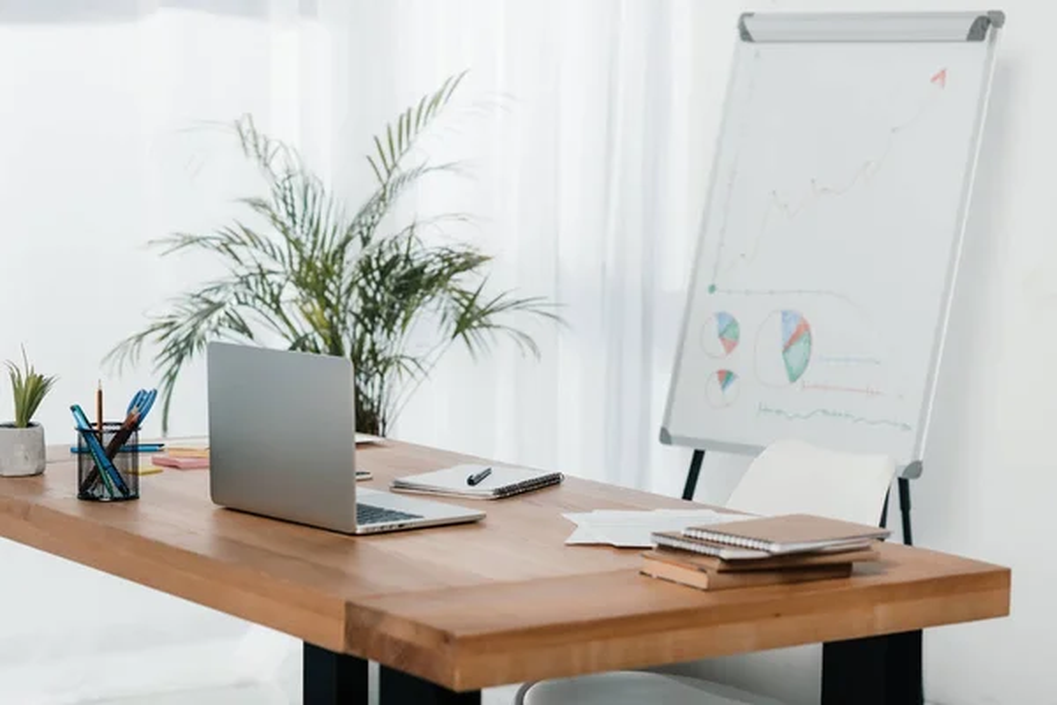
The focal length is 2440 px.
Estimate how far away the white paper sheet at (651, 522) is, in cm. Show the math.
Edges: (566, 518), (745, 516)
Physical span ≈ 26.0 cm
Apparent span = √((745 - 566)² + (518 - 516)²) = 179 px
Distance from the camera = focal length × physical span / apparent span = 2440 × 26.0 / 179 = 354.4 cm
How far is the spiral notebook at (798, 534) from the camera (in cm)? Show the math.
Edges: (702, 541), (880, 528)
Physical span ≈ 21.8 cm
Apparent span = √((880 - 702)² + (541 - 528)²) = 178 px
Distance from the camera = focal length × physical span / apparent span = 2440 × 21.8 / 178 = 298.8 cm
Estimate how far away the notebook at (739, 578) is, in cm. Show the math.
Edges: (641, 562), (849, 576)
Physical span ≈ 25.3 cm
Apparent span = √((849 - 641)² + (576 - 562)²) = 208 px
Distance from the camera = focal length × physical span / apparent span = 2440 × 25.3 / 208 = 296.8 cm
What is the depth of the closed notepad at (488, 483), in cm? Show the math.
Edges: (392, 481), (561, 481)
Physical span ≈ 28.0 cm
Apparent span = 561 - 392 = 169 px
Distance from the camera = focal length × physical span / apparent span = 2440 × 28.0 / 169 = 404.3 cm
